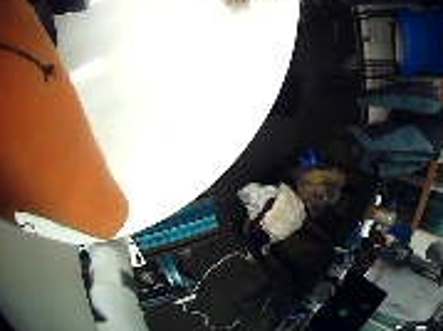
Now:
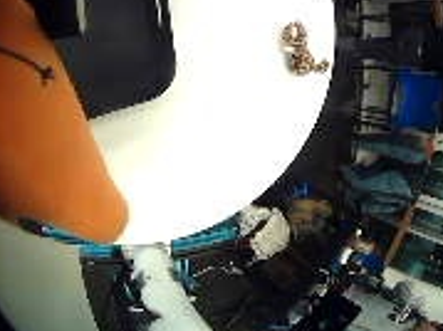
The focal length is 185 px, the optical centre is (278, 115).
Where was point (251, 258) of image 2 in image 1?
[265, 240]
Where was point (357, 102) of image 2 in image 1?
[359, 57]
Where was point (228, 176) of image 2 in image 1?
[169, 152]
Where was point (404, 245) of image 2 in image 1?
[430, 204]
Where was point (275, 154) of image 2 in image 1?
[234, 116]
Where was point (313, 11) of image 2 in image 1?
out of view
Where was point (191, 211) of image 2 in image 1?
[133, 201]
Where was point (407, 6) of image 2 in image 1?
out of view
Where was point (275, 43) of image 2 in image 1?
out of view
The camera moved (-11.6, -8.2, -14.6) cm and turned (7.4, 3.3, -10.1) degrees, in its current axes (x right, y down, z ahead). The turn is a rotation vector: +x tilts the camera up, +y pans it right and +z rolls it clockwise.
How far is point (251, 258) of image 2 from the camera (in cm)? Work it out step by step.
In image 1: (265, 240)
Lens distortion: too large to triangulate
Depth ~ 123.4 cm
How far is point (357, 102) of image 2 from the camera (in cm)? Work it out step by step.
In image 1: (359, 57)
Lens distortion: too large to triangulate
Depth ~ 234.3 cm
